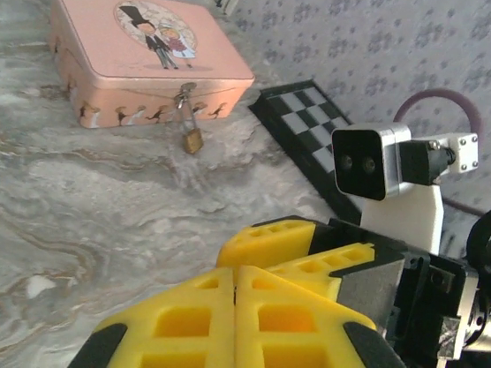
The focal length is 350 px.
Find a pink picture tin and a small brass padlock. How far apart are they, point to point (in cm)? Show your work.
Pink picture tin: pixel (128, 48), depth ≈ 41.5 cm
Small brass padlock: pixel (192, 134), depth ≈ 46.9 cm
Offset across the image ≈ 12.4 cm
Depth offset = 46.9 − 41.5 = 5.4 cm
Distance = √(offset across the image² + depth offset²) = √(12.4² + 5.4²) = 13.5 cm
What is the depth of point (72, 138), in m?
0.402
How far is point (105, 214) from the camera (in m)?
0.366
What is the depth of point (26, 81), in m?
0.420
